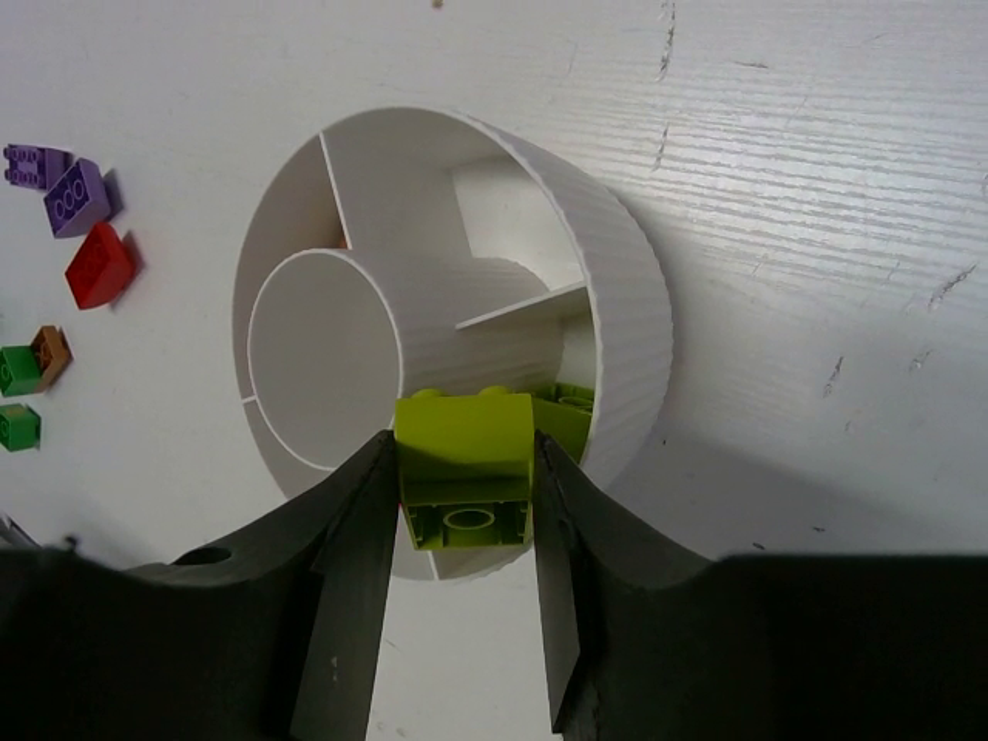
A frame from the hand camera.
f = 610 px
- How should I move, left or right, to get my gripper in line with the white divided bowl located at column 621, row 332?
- Right
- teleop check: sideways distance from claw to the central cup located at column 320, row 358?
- Left: 5.2 cm
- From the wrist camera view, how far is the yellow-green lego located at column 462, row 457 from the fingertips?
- 1.1 cm
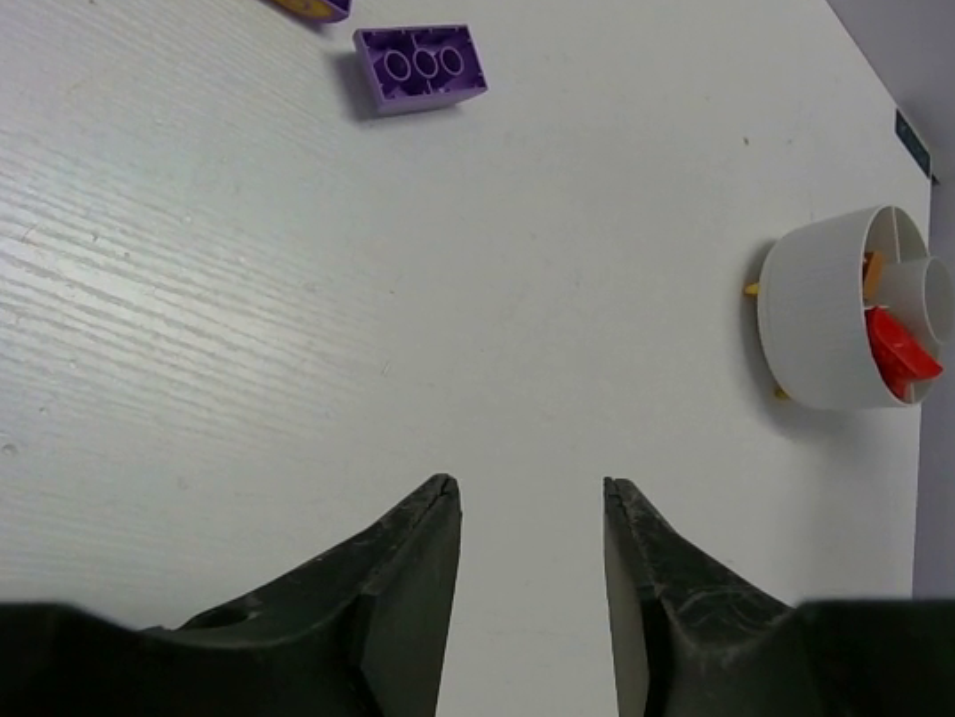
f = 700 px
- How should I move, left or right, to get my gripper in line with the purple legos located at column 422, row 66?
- Left
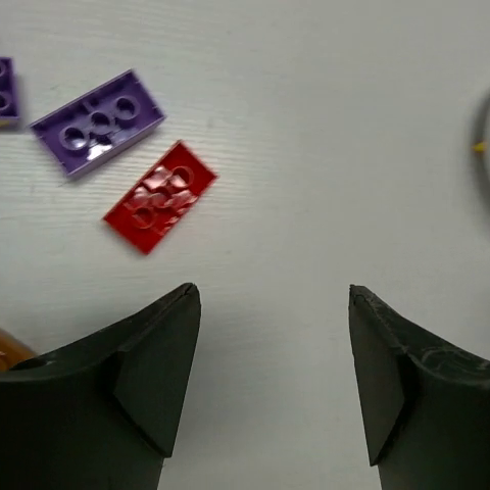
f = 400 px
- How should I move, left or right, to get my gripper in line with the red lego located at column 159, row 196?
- Left
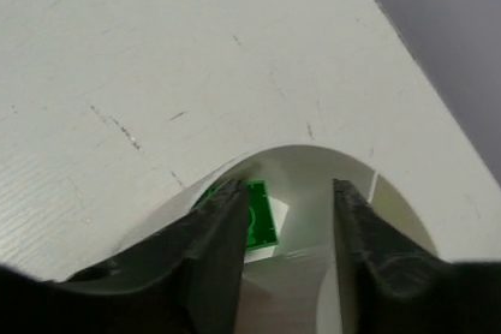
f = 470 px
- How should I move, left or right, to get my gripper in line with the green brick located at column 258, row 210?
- Left
